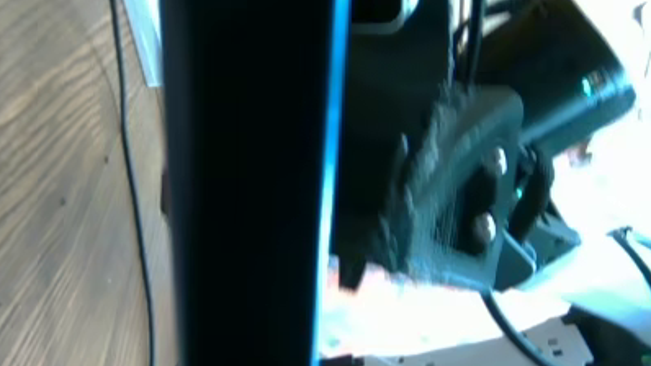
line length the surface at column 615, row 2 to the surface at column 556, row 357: 27 inches
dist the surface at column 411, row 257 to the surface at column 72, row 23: 12 inches
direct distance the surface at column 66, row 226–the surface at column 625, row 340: 17 inches
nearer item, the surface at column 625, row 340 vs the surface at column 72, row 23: the surface at column 72, row 23
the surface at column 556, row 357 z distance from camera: 19 inches
